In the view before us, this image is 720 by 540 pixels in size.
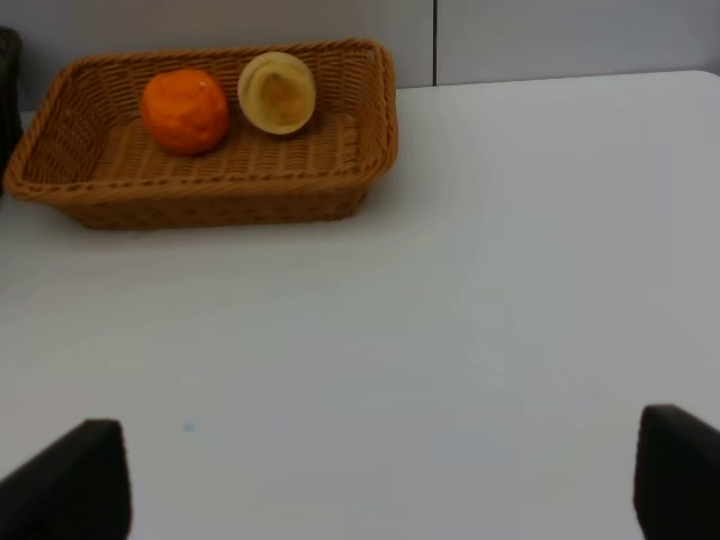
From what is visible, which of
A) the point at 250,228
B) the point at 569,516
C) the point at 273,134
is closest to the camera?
the point at 569,516

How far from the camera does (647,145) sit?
0.58 meters

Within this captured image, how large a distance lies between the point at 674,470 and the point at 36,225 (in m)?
0.55

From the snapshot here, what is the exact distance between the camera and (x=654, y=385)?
0.41m

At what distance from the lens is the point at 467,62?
64.6 centimetres

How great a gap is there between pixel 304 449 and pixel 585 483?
158 mm

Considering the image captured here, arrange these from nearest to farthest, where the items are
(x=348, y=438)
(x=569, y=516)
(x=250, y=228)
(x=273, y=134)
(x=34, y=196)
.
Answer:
(x=569, y=516) < (x=348, y=438) < (x=34, y=196) < (x=250, y=228) < (x=273, y=134)

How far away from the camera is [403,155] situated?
0.59 m

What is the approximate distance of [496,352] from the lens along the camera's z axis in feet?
1.44

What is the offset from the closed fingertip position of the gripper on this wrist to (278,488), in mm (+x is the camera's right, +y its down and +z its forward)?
(-49, 89, 262)

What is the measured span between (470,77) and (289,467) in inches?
16.94

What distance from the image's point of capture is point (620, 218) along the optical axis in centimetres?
51.8

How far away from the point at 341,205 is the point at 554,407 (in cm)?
21.6

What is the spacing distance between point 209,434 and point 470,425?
0.512 feet

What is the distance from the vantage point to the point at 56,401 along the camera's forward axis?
0.44 m

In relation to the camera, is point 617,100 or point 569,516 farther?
point 617,100

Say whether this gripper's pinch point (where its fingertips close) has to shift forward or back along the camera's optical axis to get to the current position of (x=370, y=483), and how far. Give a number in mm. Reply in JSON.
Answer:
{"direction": "forward", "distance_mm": 260}

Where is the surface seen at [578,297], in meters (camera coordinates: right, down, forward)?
(0.151, 0.016, 0.466)

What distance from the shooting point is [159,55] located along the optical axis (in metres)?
0.59

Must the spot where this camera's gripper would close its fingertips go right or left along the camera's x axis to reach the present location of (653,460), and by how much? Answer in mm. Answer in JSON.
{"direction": "right", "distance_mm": 44}

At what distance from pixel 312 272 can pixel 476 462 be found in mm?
188

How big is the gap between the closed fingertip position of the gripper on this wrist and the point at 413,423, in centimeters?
29.2

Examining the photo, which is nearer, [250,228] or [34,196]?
[34,196]

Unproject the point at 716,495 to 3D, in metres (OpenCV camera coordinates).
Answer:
(0.050, 0.031, 0.095)

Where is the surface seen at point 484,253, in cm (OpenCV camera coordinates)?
(9.4, -1.6, 50.2)

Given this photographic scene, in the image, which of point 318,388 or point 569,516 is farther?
point 318,388

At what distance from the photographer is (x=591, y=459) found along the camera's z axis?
38.1 cm
